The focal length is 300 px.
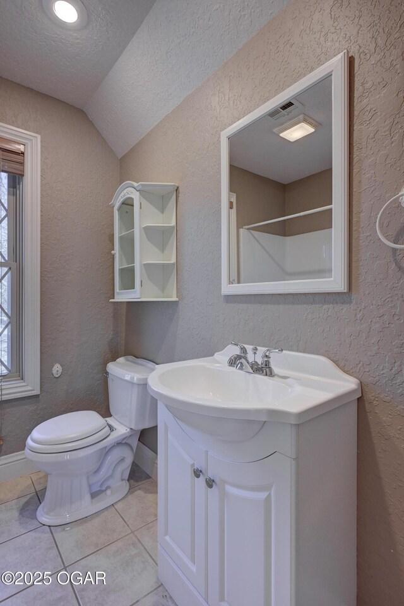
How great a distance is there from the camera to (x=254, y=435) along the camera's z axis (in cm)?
83

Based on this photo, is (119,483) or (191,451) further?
(119,483)

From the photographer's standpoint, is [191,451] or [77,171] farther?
[77,171]

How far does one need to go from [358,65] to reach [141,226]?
1.24 meters

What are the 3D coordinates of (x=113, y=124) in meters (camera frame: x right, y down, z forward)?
(-0.63, -1.29, 2.13)

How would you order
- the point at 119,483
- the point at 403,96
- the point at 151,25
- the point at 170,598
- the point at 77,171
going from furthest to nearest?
the point at 77,171
the point at 119,483
the point at 151,25
the point at 170,598
the point at 403,96

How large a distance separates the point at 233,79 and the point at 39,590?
2.31 m

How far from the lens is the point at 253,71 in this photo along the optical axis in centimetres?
128

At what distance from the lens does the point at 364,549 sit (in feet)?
3.13

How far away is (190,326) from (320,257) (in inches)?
32.6

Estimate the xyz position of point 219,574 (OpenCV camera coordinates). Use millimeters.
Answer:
(55, 852, 933)

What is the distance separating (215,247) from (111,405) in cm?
124

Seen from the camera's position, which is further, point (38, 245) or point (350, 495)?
point (38, 245)

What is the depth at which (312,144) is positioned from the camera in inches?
43.3

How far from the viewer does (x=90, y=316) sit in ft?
7.32

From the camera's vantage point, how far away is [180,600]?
42.9 inches

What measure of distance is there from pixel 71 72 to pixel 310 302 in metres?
2.02

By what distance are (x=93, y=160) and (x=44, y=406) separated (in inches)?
71.7

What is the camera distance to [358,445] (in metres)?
0.97

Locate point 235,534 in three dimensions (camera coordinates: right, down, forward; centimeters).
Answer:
(10, 69, 88)

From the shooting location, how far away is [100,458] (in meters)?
1.62

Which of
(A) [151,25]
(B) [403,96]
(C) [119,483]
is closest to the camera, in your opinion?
(B) [403,96]

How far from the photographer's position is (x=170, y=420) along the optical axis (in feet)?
3.72
